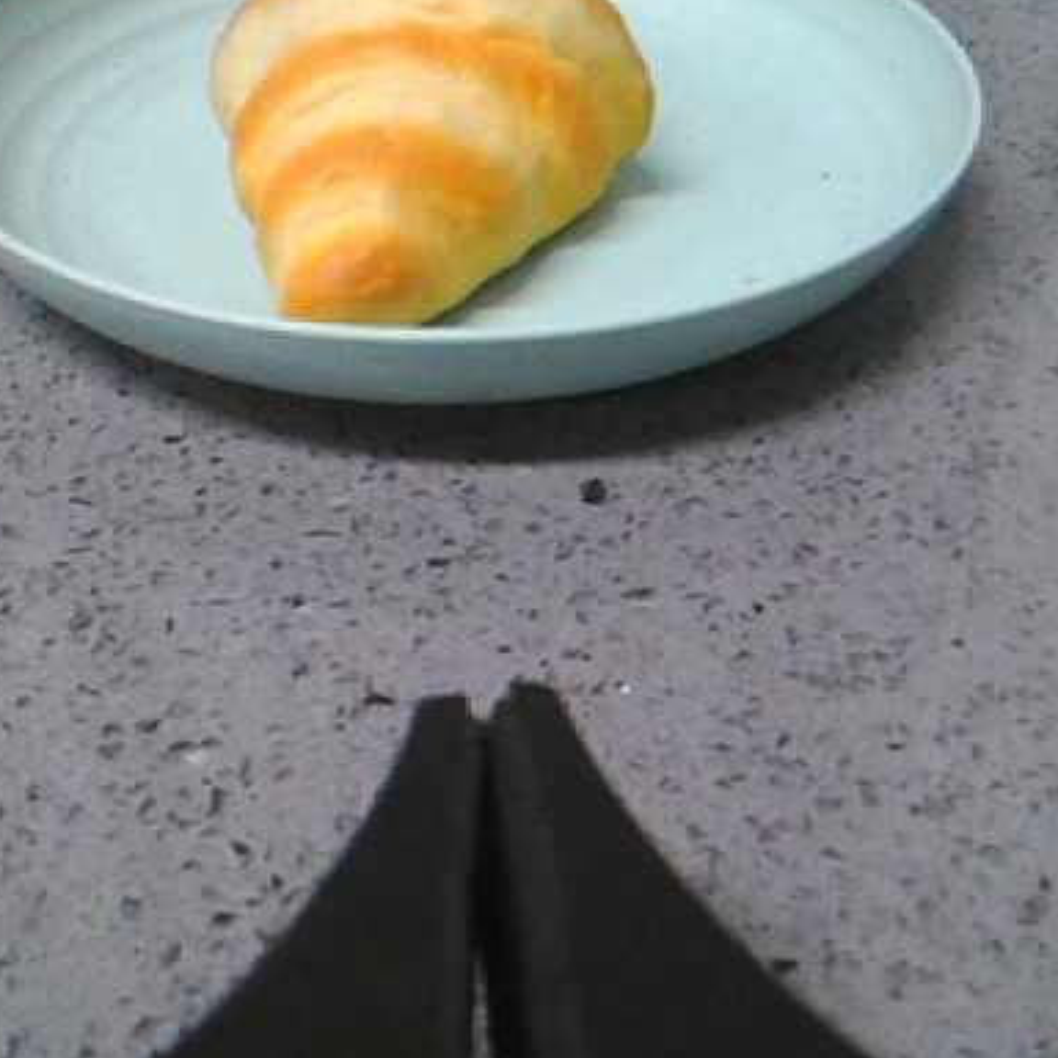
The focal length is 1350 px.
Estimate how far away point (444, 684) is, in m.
0.17
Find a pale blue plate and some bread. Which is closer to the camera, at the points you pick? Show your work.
Pale blue plate: pixel (814, 130), depth ≈ 29.1 cm
Bread: pixel (428, 89), depth ≈ 22.8 cm
Compare the depths: 22.8 < 29.1
Closer: bread
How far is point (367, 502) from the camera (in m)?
0.20
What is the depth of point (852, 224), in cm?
25.8
